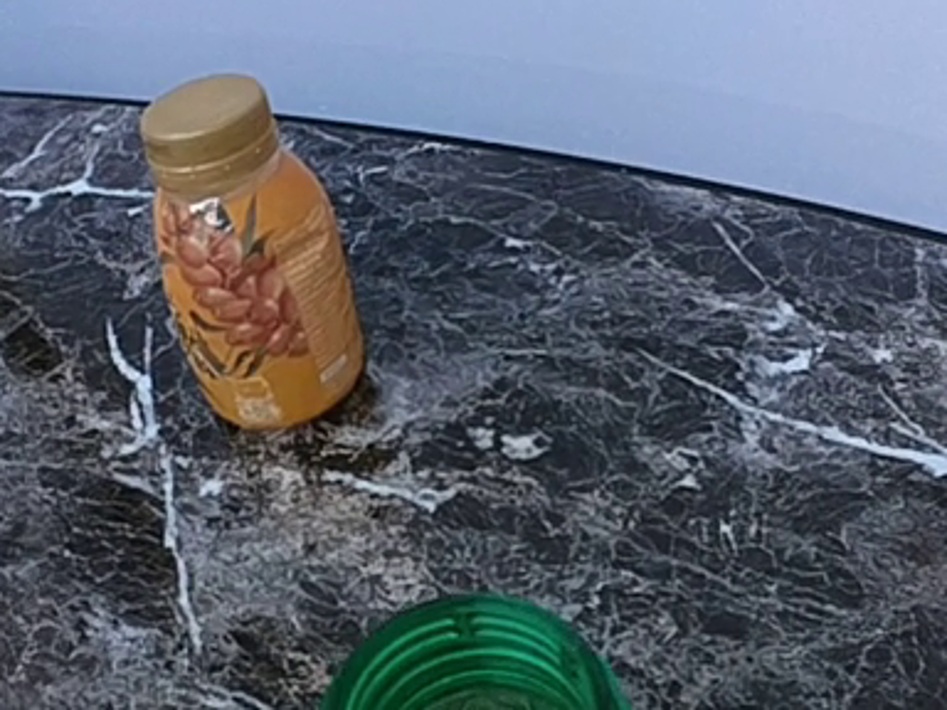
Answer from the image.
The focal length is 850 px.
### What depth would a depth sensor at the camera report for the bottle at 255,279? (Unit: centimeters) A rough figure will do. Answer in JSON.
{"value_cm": 25}

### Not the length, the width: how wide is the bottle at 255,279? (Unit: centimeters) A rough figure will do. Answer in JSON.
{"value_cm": 6}

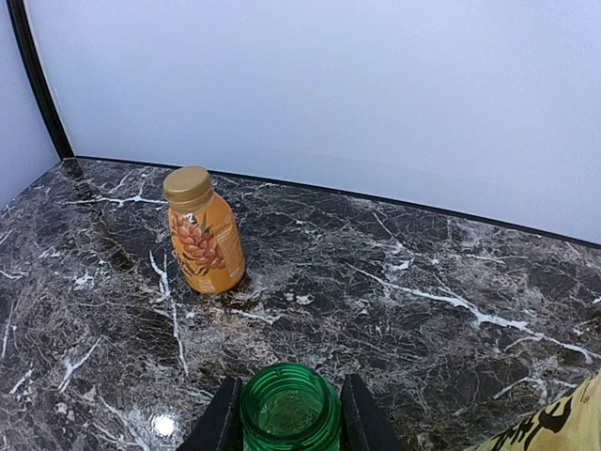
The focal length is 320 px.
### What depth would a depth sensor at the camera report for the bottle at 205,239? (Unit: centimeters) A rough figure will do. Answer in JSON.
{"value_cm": 26}

